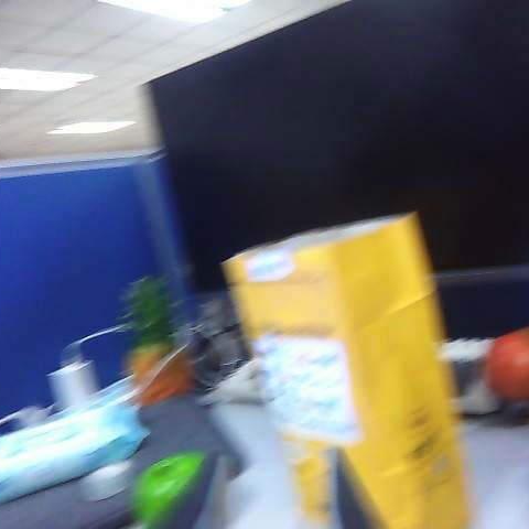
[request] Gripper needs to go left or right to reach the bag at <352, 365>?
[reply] right
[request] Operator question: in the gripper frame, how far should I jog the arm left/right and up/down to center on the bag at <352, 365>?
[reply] right by 2.5 centimeters; down by 18.6 centimeters
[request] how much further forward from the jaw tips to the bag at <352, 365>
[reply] ~22.4 centimeters
